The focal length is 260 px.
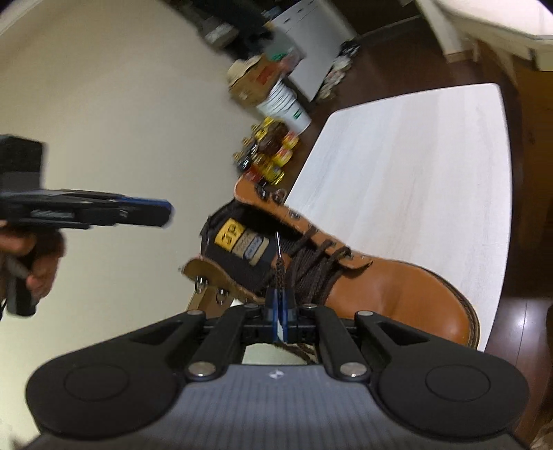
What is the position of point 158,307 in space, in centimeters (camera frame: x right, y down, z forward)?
(-84.9, 50.2, 159.6)

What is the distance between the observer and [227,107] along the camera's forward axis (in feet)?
6.060

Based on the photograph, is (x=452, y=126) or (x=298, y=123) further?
(x=298, y=123)

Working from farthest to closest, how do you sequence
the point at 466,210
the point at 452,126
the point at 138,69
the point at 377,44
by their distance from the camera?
the point at 377,44, the point at 138,69, the point at 452,126, the point at 466,210

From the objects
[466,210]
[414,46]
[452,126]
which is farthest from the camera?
[414,46]

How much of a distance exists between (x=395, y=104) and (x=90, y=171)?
1620 mm

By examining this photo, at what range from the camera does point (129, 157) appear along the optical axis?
139.5cm

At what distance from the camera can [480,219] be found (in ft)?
0.785

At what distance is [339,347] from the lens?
0.064 m

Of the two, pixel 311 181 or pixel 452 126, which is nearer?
pixel 452 126

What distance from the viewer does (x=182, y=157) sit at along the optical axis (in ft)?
5.420

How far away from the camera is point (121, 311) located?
1411 mm

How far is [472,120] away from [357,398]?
439 millimetres

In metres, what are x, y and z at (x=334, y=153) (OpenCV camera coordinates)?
(0.110, -0.165, 0.496)

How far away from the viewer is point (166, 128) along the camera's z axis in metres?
1.546

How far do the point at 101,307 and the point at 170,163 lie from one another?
3.532 feet

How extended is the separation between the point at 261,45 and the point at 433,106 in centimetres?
212.8

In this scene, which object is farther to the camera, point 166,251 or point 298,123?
point 298,123

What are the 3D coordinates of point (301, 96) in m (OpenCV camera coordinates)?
(0.183, -1.195, 1.993)

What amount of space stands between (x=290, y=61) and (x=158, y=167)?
141.0cm

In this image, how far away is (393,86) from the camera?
1.553 metres

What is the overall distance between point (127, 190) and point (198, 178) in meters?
0.528

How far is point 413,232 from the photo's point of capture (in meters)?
0.301
